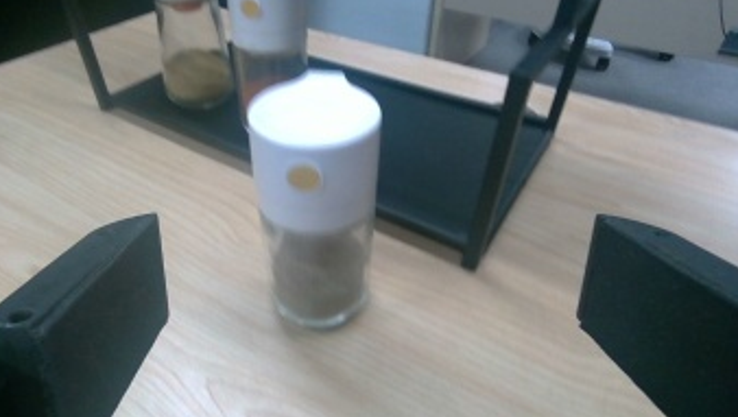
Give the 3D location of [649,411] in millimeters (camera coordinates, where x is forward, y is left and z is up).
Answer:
(251, -141, -103)

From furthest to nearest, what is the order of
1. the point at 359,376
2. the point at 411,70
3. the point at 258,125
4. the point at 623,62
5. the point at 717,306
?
the point at 623,62 → the point at 411,70 → the point at 359,376 → the point at 258,125 → the point at 717,306

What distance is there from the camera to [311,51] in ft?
2.02

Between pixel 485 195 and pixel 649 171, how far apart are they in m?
0.22

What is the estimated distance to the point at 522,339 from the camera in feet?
0.92

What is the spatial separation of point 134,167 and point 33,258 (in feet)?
0.38

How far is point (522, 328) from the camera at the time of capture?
0.941ft

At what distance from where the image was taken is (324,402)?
0.24m

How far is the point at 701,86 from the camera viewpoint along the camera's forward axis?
6.903 feet

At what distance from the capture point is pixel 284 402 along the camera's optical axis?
0.24 metres

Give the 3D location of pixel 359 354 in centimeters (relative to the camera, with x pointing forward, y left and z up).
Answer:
(26.7, 0.6, -8.2)

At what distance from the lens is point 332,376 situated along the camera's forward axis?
0.838ft

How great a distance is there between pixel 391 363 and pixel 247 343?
0.08 m

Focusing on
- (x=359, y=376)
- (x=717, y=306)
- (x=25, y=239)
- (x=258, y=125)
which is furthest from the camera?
(x=25, y=239)

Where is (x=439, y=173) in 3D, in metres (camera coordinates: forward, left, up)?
(0.393, -0.057, 0.029)

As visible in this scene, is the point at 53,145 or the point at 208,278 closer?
the point at 208,278

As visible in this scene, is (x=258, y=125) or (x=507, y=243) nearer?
(x=258, y=125)

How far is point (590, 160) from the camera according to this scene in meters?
0.43

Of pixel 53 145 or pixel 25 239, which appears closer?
pixel 25 239

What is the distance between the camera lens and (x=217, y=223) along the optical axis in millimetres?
344

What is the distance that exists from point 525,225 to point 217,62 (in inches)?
12.24

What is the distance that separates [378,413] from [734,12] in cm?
154.0

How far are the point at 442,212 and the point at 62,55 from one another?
1.744ft
